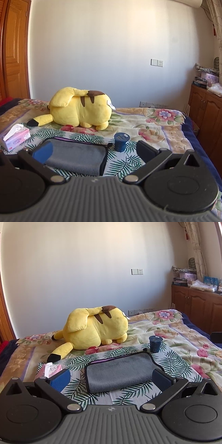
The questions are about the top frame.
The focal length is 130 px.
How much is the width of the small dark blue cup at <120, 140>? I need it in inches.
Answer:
~2.1 inches
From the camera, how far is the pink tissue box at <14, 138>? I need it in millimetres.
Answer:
~485 millimetres
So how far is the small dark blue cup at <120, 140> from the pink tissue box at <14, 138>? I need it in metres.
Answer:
~0.472 metres
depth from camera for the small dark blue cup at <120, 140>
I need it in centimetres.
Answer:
~50.2 centimetres
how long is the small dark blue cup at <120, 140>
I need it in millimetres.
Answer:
~86 millimetres
